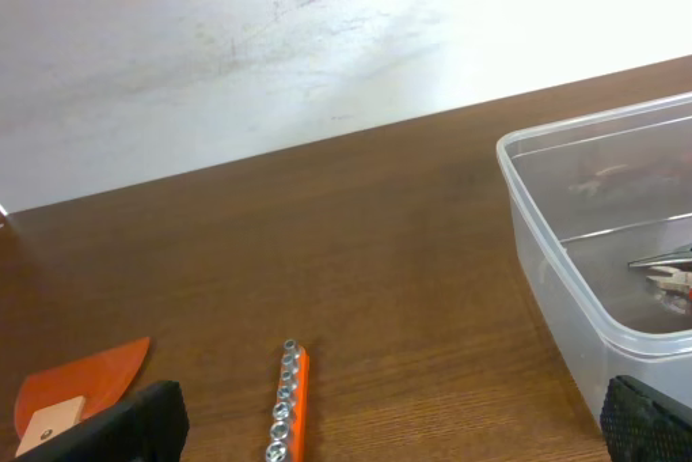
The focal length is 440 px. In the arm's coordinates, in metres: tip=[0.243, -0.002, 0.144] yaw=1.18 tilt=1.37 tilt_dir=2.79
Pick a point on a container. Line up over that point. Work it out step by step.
Container: at (638, 178)
Where the gripper would land: below the picture
Gap right in the picture ≈ 0.157 m
Gap up in the picture ≈ 0.228 m
Picture right, in the arm's axes = (cos(yaw), sin(yaw)) = (cos(1.18), sin(1.18)) = (0.381, 0.925)
Picture up, in the arm's axes = (-sin(yaw), cos(yaw)) = (-0.925, 0.381)
Move = gap right × picture right + gap up × picture up = 0.157 × (0.381, 0.925) + 0.228 × (-0.925, 0.381) = (-0.151, 0.232) m
Goal = tip + move = (0.243, -0.002) + (-0.151, 0.232) = (0.092, 0.230) m
Length of the move = √((-0.151)² + 0.232²) = 0.277 m
Lined up before moving (within 0.02 m)? 0.277 ≥ 0.02, so no
